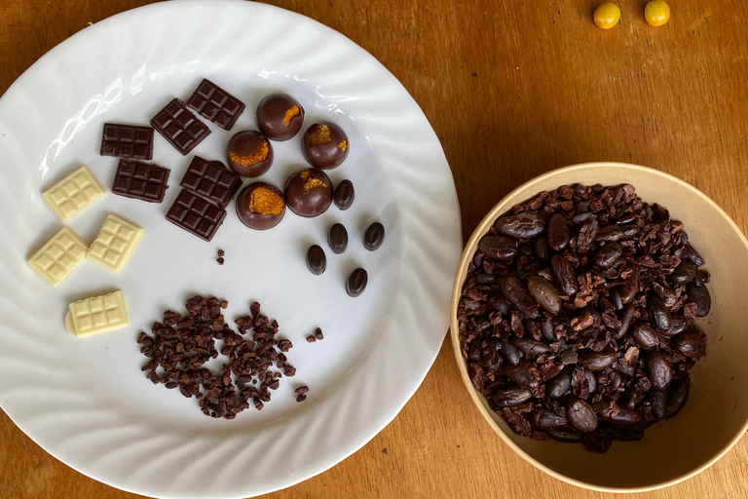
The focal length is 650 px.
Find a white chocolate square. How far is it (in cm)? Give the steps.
Pixel: (73, 193)
Opposite edges: (50, 208), (97, 180)
Size in the image = √((97 - 50)² + (208 - 180)²) = 55 px
Real size ≈ 3.2 cm
Distance from the camera = focal length × real size / size in the image = 650 × 3.2 / 55 = 37.8 cm
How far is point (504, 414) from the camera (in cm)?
34.2
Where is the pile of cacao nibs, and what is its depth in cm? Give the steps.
Pixel: (584, 315)
Opposite edges: (561, 440), (608, 188)
Size in the image = √((608 - 561)² + (440 - 188)²) = 256 px
Real size ≈ 13.3 cm
Distance from the camera = focal length × real size / size in the image = 650 × 13.3 / 256 = 33.8 cm
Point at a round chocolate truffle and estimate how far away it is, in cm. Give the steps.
Pixel: (280, 116)
Opposite edges: (262, 99), (297, 133)
Size in the image = √((297 - 262)² + (133 - 99)²) = 49 px
Real size ≈ 2.8 cm
Distance from the camera = focal length × real size / size in the image = 650 × 2.8 / 49 = 37.1 cm
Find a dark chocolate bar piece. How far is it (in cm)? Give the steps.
Pixel: (211, 180)
Opposite edges: (187, 170), (236, 191)
Size in the image = √((236 - 187)² + (191 - 170)²) = 53 px
Real size ≈ 3.2 cm
Distance from the camera = focal length × real size / size in the image = 650 × 3.2 / 53 = 39.2 cm
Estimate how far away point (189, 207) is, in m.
0.39
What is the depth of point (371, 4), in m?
0.41
